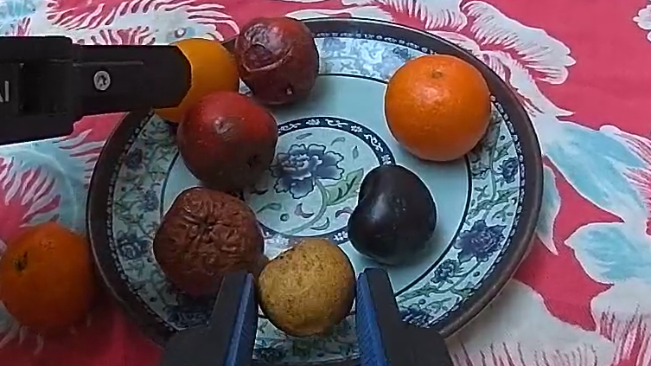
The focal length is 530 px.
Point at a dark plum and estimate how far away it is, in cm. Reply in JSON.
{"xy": [392, 216], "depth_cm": 13.9}
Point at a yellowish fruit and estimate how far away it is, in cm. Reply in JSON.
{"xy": [306, 287], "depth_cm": 12.0}
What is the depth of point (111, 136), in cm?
18.8
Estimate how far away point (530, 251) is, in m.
0.150
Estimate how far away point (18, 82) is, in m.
0.075
